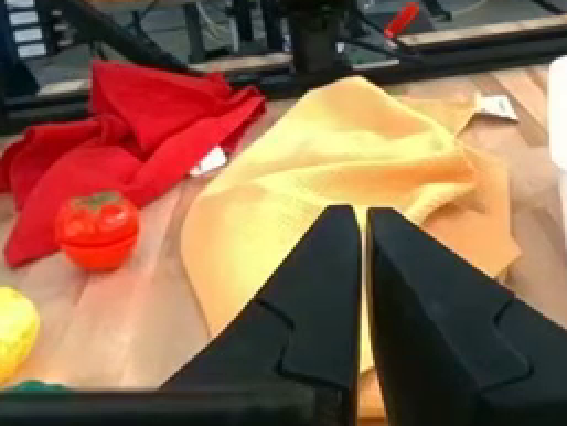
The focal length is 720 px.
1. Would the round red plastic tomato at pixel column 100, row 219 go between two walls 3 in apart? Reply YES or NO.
YES
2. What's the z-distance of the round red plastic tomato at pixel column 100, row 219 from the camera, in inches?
Around 18.3 in.
